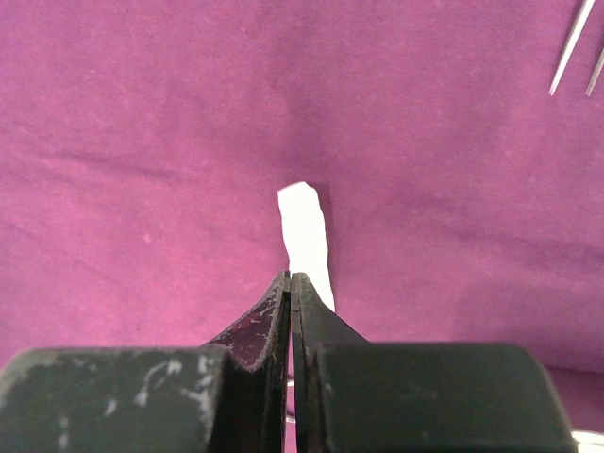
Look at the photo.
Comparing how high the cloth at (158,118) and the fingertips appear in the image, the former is higher.
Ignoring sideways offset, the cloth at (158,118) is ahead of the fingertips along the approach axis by 5.8 cm.
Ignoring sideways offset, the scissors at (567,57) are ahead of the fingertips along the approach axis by 4.7 cm.
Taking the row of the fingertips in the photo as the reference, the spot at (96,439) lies below it.
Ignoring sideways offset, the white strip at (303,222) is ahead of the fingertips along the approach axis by 2.8 cm.
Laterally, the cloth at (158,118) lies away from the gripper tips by 5.8 cm to the left.
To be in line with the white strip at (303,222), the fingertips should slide 0.4 cm to the right.
